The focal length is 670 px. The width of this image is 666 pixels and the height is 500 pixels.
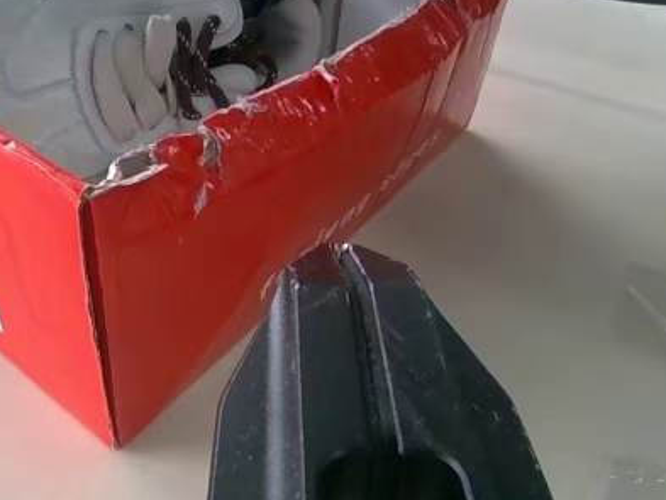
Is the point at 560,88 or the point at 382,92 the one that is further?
the point at 560,88

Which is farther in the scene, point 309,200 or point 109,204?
point 309,200

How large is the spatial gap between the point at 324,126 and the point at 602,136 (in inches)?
6.86

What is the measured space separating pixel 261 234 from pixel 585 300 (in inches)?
4.50

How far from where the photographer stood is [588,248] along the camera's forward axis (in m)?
0.24

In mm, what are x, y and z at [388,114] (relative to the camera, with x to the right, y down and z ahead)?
(16, -38, 190)

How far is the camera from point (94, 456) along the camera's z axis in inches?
6.07

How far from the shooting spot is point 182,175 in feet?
0.40

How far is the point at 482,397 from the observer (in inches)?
2.58

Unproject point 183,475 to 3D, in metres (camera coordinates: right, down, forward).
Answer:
(-0.035, 0.053, 0.155)

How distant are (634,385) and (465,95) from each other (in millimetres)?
116

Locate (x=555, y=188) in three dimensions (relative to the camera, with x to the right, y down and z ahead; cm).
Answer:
(8.3, -2.3, 25.8)

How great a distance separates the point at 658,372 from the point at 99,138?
18.3cm

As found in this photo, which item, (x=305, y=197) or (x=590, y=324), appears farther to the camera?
(x=590, y=324)

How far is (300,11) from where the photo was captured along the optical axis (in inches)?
10.07

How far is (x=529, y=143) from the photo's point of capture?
0.911 feet

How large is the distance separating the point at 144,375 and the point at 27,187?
53 millimetres

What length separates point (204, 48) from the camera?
22.4cm

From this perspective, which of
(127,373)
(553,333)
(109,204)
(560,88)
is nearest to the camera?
(109,204)

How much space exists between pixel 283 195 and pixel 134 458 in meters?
0.07

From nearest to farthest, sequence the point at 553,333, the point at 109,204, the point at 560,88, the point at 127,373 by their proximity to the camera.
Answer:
the point at 109,204 → the point at 127,373 → the point at 553,333 → the point at 560,88

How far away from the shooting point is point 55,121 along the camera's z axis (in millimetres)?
199

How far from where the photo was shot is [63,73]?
0.643 ft
